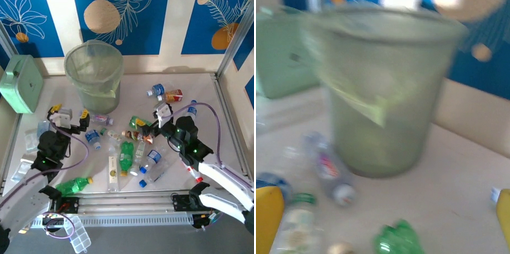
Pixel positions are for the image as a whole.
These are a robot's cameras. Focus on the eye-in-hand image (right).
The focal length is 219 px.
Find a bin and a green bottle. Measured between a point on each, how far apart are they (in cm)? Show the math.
Bin: at (378, 98), depth ≈ 31.2 cm
Green bottle: at (397, 240), depth ≈ 28.6 cm
Difference across the image ≈ 19.2 cm
Depth difference = 31.2 - 28.6 = 2.6 cm
Total distance = √(difference across the image² + depth difference²) = √(19.2² + 2.6²) = 19.4 cm
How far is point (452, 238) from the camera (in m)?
0.354
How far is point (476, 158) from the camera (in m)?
0.522
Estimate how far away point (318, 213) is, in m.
0.370
